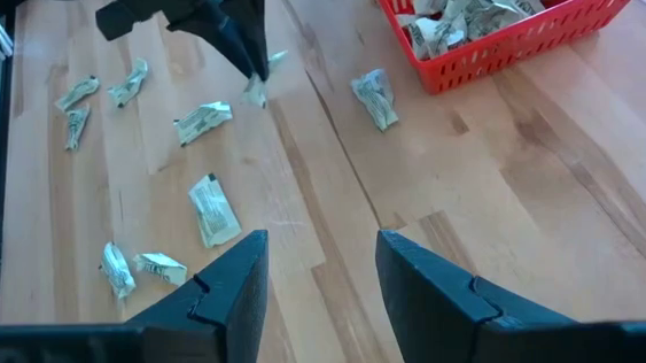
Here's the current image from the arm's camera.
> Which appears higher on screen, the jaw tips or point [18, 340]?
The jaw tips are higher in the photo.
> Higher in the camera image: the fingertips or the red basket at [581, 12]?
In the camera image, the red basket at [581, 12] appears higher than the fingertips.
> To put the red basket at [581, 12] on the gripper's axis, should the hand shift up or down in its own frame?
It's up in the gripper's frame.
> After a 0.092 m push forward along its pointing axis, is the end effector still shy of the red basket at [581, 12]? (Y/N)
Y
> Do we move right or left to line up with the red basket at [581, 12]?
That's right.
